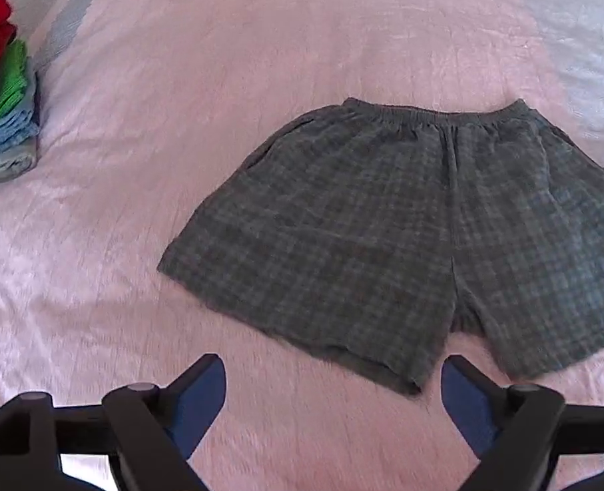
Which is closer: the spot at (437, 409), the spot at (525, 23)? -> the spot at (437, 409)
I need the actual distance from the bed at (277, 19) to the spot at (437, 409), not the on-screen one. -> around 645 mm
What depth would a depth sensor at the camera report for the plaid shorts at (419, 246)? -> around 473 mm
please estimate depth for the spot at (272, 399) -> around 397 mm
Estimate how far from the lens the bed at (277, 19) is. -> around 752 mm
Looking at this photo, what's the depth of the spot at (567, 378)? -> around 388 mm
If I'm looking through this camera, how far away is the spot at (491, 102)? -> around 610 mm
